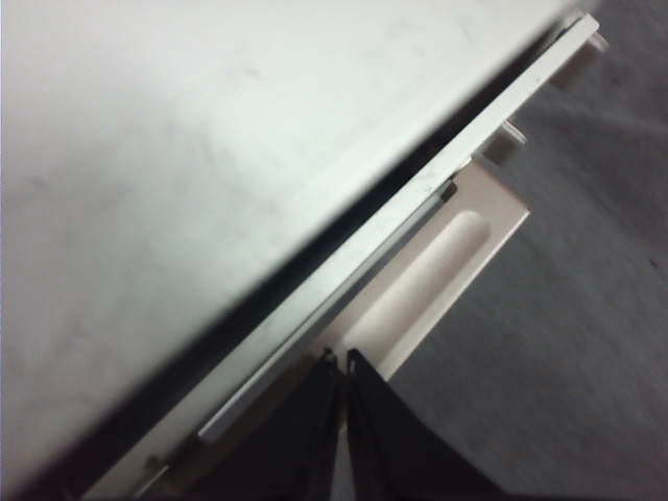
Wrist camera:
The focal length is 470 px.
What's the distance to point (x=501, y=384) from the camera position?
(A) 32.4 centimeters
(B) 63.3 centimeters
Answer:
(A)
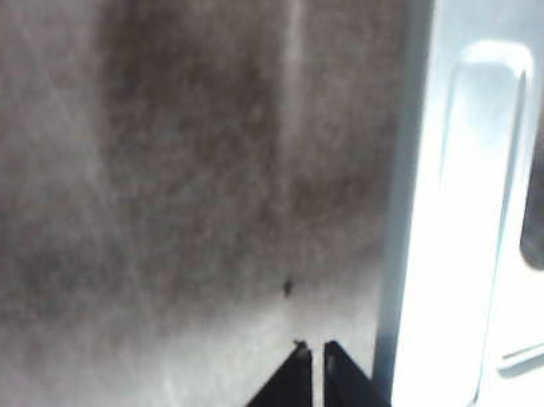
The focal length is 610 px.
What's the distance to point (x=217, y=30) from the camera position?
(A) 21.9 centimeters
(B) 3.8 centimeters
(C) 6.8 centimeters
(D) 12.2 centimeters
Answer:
(D)
